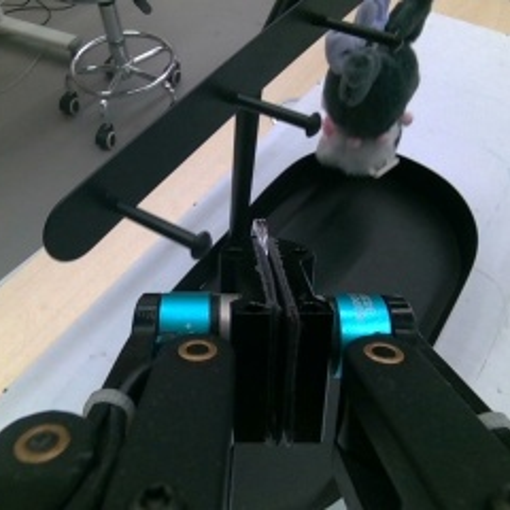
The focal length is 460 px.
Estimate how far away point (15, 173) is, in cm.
133.0
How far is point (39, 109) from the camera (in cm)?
148.8
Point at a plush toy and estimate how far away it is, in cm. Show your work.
Position in the image: (370, 81)
Endpoints: (326, 77), (412, 91)
Size in pixels = sqrt((412 - 326)^2 + (91 - 77)^2) = 87 px
Real size ≈ 5.3 cm
Depth = focal length * real size / size in pixels = 460 * 5.3 / 87 = 28.0 cm
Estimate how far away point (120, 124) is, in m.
1.42
